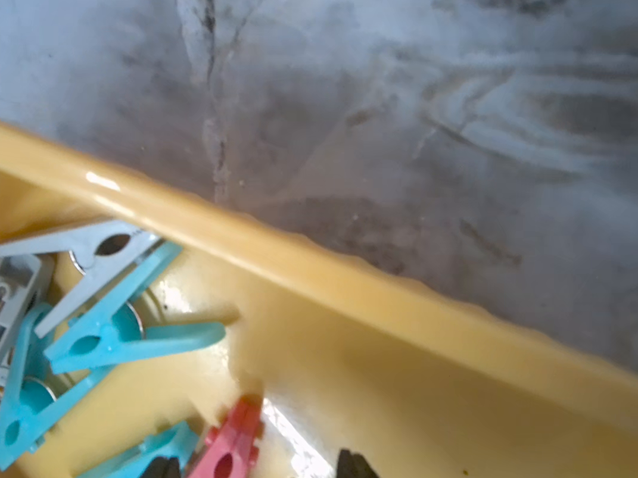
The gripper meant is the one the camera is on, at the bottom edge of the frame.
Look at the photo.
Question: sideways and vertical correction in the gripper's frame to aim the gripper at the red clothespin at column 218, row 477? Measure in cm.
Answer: 1.3 cm to the left, then 2.2 cm down

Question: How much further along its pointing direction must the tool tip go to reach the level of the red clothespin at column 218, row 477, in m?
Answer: around 0.015 m

